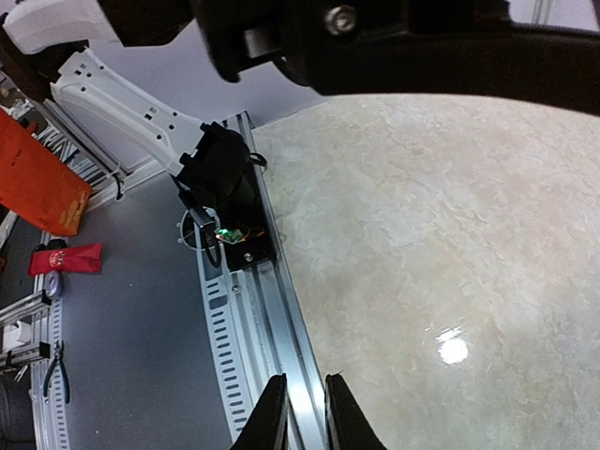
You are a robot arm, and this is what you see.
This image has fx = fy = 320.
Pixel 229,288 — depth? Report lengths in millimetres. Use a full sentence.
Along the camera's viewing axis, pixel 229,288 is 424 millimetres out.
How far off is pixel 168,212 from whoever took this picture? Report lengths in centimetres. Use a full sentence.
The range from the camera to pixel 168,212 is 51.9 centimetres.
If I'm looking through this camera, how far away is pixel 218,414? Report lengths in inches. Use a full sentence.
Along the camera's viewing axis, pixel 218,414 is 13.5 inches out.
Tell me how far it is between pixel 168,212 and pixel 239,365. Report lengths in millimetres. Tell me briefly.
Straight-line distance, pixel 168,212 to pixel 239,365: 290 millimetres.
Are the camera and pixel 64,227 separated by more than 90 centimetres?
nope
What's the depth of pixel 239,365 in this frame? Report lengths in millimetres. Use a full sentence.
The camera is separated from pixel 239,365 by 370 millimetres.
